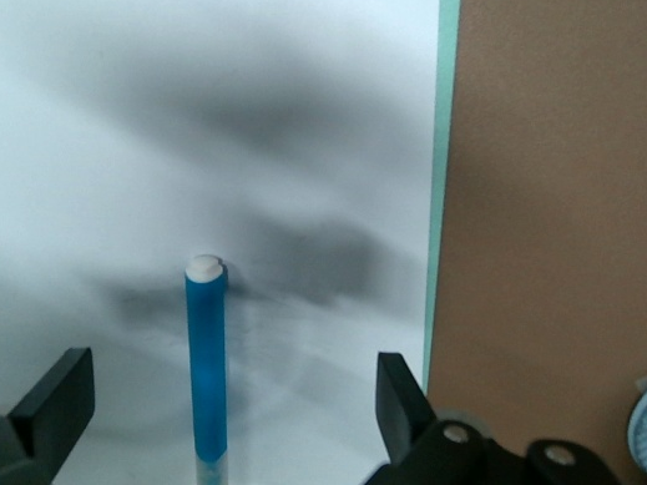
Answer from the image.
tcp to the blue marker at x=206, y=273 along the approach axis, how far 3.7 cm in the pointing direction.
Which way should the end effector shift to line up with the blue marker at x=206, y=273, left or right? For the blue marker at x=206, y=273, it's left.
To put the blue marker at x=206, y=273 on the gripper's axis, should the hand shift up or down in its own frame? The gripper should go up.
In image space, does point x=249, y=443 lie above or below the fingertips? Point x=249, y=443 appears below the fingertips in the photo.
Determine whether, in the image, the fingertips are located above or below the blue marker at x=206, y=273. In the image, the fingertips are below the blue marker at x=206, y=273.
